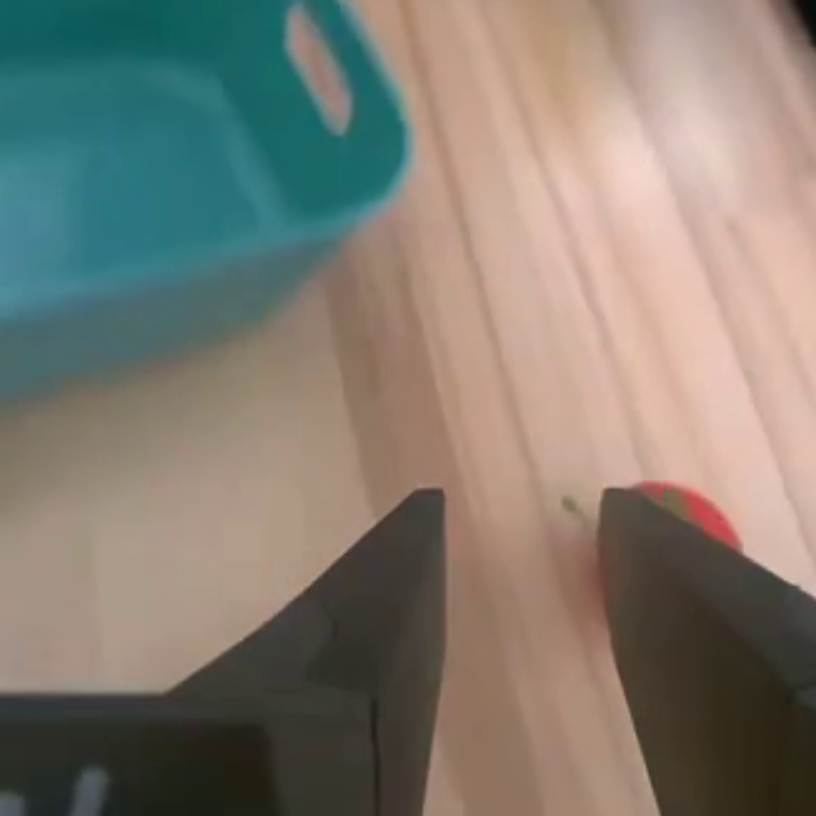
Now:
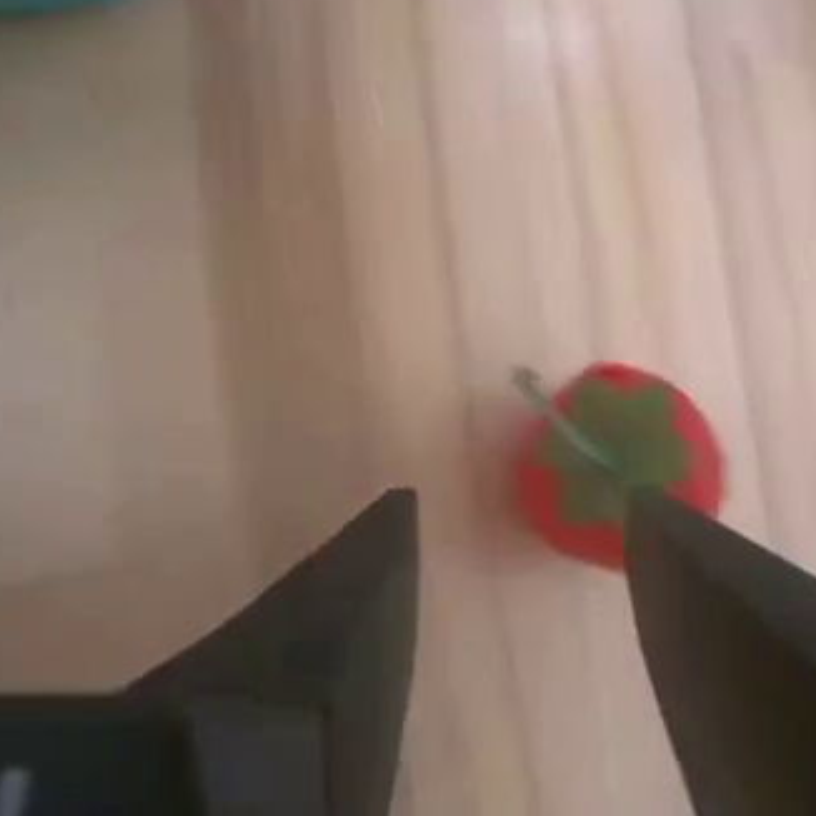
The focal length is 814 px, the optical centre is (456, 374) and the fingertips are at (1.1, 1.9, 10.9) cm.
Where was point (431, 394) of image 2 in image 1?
[521, 528]
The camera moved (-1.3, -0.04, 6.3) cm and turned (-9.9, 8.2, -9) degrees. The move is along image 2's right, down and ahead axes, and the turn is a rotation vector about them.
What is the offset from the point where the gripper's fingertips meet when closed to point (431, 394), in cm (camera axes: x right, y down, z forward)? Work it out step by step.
In image 1: (521, 528)
Lens distortion: small
Without the rotation = (521, 528) rotated by (9.9, -8.2, 9) degrees = (391, 385)
Parallax in x = 391 - 431 = -40 px
Pixels from centre = 391 - 456 = -65 px
Depth = (focal length * move right - pixels from centre * move ahead) / parallax = (814 * (-1.3) - (-65) * 6.3) / (-40) = (-1058.2 - (-409.5)) / (-40) = -648.7 / (-40) = 16.2 cm
Right of the camera = (x - centre x) * depth / focal length = (431 - 456) * 16.2 / 814 = -0.5 cm
Down from the camera = (y - centre y) * depth / focal length = (394 - 374) * 16.2 / 814 = 0.4 cm
Offset = (right, down, depth) - fingertips = (-0.5, 0.4, 16.2) - (1.1, 1.9, 10.9) = (-1.6, -1.5, 5.3) cm
If I closed now, would that point be between the fingertips? no
